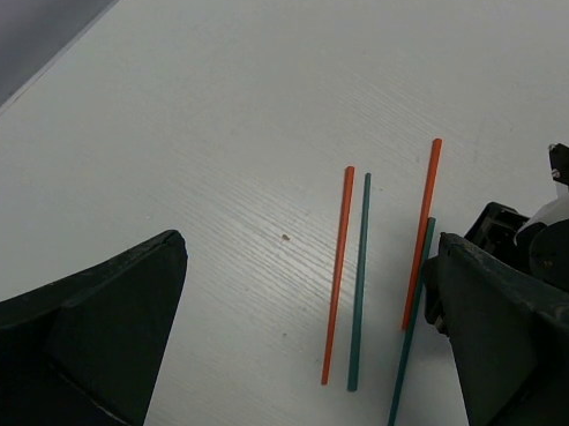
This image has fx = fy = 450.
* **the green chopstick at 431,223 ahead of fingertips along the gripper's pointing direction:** 0.16 m
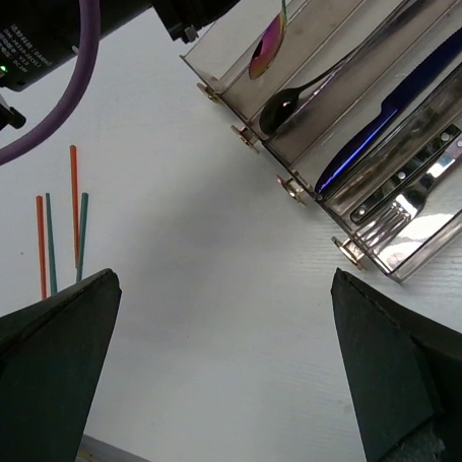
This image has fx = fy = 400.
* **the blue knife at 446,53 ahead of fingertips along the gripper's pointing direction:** 0.27 m
